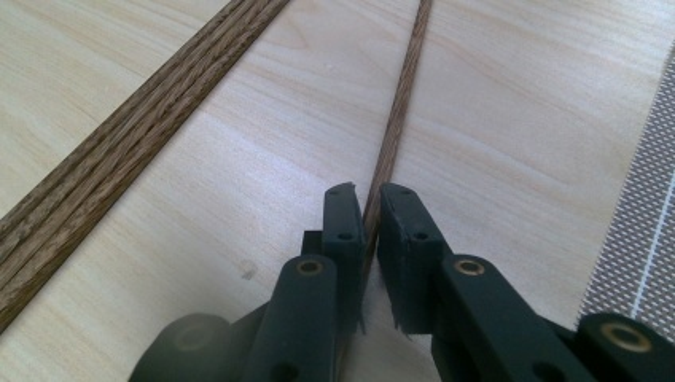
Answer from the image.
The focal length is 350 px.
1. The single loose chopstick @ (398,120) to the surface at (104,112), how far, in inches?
about 4.6 inches
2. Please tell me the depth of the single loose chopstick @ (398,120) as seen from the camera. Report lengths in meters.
about 0.131 meters
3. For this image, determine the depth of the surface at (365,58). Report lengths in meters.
about 0.143 meters
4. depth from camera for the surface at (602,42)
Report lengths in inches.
about 5.5 inches
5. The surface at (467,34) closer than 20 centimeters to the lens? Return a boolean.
true
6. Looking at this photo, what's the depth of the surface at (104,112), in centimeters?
about 13.9 centimeters
